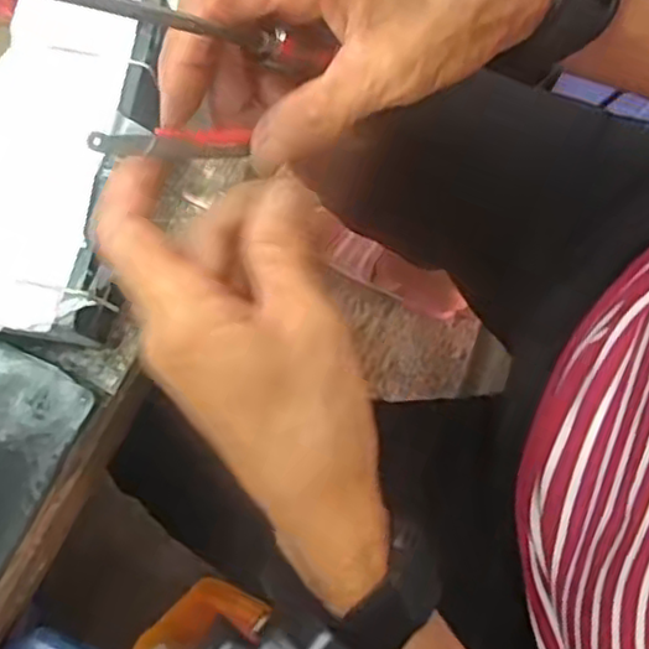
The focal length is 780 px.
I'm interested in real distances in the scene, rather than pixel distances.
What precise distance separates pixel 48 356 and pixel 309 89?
174 mm

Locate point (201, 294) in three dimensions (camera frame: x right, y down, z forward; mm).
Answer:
(-37, -11, 231)

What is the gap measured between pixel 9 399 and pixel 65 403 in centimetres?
2.3

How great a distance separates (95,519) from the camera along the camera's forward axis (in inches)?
34.14

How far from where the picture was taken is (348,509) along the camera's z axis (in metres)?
0.23

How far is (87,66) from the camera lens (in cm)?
31.6

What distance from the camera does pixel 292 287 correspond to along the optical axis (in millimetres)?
240

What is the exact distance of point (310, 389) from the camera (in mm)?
227

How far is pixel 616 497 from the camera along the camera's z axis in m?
0.33

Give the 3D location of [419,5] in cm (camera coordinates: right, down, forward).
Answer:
(2.9, -9.9, 22.7)

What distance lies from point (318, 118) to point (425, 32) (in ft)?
0.14

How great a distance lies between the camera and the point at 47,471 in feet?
1.04

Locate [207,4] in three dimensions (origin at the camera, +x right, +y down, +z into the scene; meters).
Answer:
(-0.035, -0.096, 0.219)

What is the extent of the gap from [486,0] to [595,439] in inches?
7.83

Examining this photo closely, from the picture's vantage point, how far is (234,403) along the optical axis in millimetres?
229

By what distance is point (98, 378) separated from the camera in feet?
1.10
